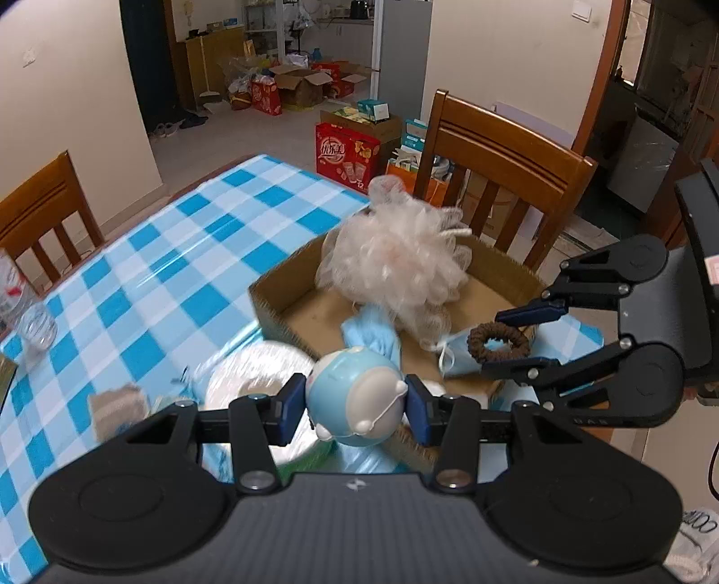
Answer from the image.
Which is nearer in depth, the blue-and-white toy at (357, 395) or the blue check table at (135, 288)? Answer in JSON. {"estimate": "blue-and-white toy"}
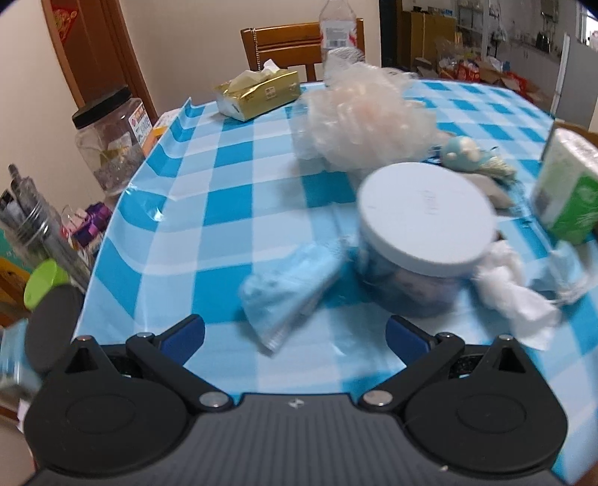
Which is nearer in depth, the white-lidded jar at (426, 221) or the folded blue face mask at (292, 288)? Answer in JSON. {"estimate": "white-lidded jar"}
